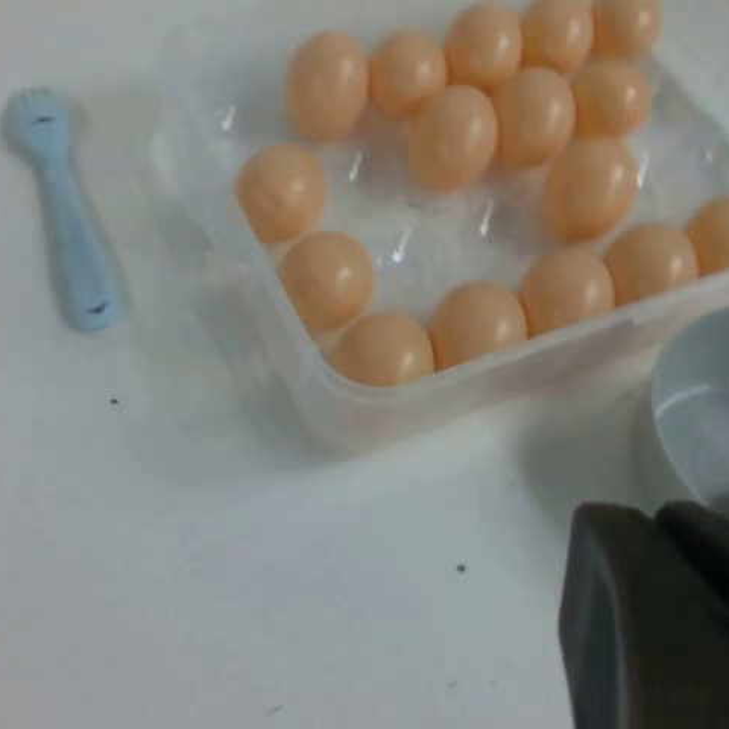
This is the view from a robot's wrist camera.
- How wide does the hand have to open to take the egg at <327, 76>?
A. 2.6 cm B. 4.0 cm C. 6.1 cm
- B
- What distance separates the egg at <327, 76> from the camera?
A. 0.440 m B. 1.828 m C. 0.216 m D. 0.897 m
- A
